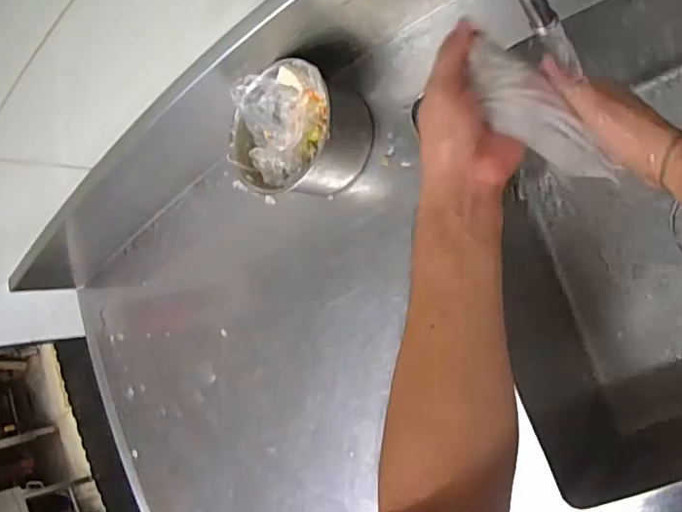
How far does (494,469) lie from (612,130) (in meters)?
0.281

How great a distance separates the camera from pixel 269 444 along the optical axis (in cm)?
82.1

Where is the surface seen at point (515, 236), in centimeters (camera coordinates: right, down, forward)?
(26.1, -3.1, 87.7)

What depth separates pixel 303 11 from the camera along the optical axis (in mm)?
640

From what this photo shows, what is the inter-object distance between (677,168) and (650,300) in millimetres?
446

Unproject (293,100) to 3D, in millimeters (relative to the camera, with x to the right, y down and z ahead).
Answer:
(-61, -177, 679)

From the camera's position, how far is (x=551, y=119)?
1.519 ft

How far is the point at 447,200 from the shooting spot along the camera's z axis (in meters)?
0.439

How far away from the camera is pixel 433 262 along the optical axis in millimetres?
428

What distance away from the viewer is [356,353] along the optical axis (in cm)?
73.5

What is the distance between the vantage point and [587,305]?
0.829m

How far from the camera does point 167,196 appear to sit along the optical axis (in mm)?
948

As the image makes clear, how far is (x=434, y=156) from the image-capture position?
0.445 meters

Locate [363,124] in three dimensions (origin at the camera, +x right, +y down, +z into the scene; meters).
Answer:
(0.023, -0.157, 0.718)
